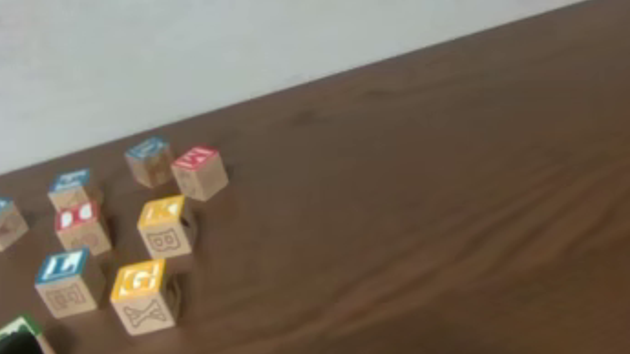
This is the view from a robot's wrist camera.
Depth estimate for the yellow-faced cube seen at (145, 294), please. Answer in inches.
14 in
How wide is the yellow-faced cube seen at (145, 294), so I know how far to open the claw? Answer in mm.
38 mm
